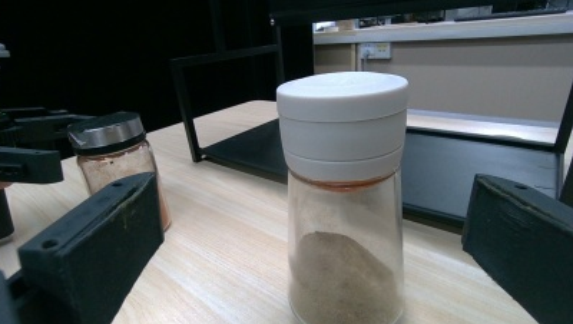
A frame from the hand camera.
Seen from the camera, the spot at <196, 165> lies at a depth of 40.9 centimetres.
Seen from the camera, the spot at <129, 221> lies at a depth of 7.8 centimetres.
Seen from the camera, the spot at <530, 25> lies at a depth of 127.3 centimetres.
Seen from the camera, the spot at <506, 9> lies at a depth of 164.6 centimetres.
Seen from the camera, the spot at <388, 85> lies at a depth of 12.2 centimetres.
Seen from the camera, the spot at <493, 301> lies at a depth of 18.2 centimetres.
